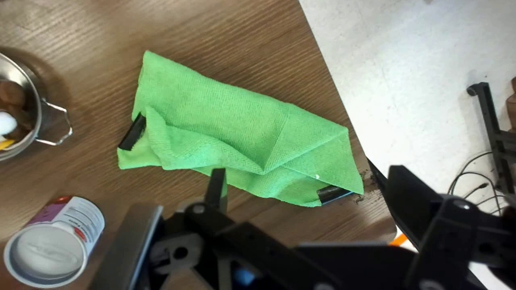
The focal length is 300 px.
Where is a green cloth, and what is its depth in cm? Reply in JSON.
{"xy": [221, 126], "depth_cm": 30.8}
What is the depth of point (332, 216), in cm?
38.6
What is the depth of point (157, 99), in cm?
29.8
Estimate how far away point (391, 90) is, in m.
1.180
